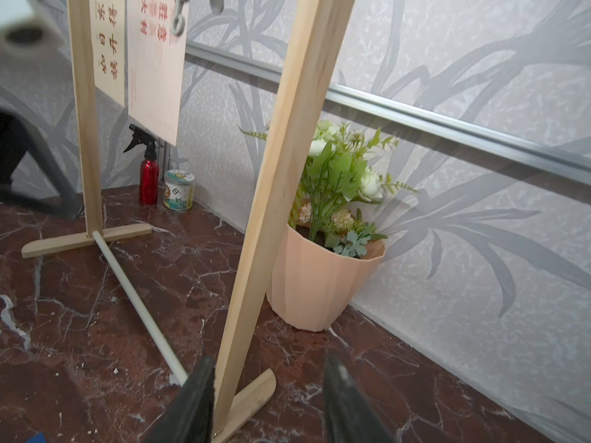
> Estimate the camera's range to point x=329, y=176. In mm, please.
416 millimetres
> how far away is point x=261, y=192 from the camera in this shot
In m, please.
0.150 metres
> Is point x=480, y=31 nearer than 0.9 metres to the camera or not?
yes
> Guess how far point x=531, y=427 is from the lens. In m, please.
0.487 metres
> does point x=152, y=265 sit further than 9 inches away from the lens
yes
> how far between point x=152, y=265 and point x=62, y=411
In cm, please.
25.6 centimetres
